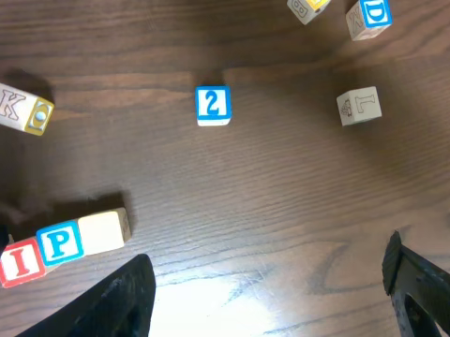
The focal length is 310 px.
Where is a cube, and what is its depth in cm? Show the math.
Pixel: (213, 96)
Opposite edges: (196, 106), (230, 106)
Span in pixels = 230 − 196 = 34 px
Real span ≈ 2.9 cm
Distance = focal length × real span / span in pixels = 310 × 2.9 / 34 = 26.4 cm
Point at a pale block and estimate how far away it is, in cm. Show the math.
Pixel: (104, 229)
Opposite edges: (100, 212), (109, 250)
Span in pixels = √((109 − 100)² + (250 − 212)²) = 39 px
Real span ≈ 3.1 cm
Distance = focal length × real span / span in pixels = 310 × 3.1 / 39 = 24.6 cm
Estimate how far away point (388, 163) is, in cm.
33.0
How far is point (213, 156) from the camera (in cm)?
29.2
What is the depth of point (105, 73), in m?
0.275
